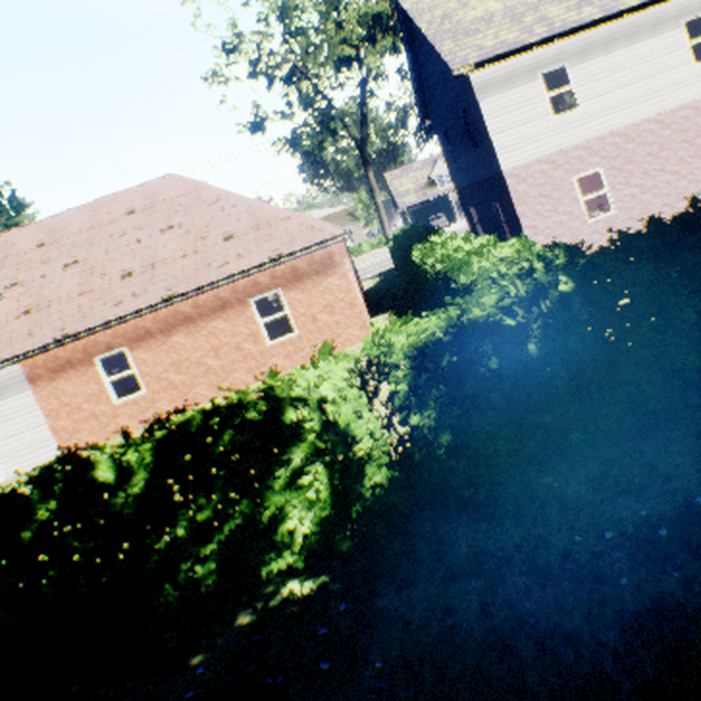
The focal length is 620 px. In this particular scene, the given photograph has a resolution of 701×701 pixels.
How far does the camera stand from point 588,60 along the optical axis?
1794cm

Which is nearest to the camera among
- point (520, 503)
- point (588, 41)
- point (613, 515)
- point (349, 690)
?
point (349, 690)

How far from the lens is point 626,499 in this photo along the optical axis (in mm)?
6213

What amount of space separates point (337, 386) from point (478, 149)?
16.6 m

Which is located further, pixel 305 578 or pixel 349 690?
pixel 305 578

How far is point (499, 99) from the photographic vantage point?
1827 centimetres

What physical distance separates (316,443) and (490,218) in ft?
60.4

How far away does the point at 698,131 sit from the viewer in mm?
18305

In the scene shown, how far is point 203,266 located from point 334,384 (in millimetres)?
14027

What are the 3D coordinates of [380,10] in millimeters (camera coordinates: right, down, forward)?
(1505, -17374, 29733)

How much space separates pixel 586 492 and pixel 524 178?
47.0 ft

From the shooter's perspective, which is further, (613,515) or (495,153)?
(495,153)

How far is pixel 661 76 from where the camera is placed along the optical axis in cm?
1798

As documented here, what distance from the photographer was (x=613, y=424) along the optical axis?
7.20 meters

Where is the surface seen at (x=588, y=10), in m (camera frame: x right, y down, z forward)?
(7.59, -10.86, 17.85)

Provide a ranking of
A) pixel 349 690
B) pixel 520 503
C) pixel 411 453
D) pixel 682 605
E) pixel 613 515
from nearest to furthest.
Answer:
pixel 682 605, pixel 349 690, pixel 613 515, pixel 520 503, pixel 411 453

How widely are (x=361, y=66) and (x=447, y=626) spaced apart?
36108 millimetres

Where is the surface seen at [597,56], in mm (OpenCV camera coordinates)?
(7873, -9349, 17920)

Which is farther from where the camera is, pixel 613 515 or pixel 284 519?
pixel 284 519

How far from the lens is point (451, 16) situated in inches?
789

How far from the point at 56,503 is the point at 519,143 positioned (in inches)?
648

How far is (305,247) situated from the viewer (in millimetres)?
19126

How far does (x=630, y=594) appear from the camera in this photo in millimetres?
5040
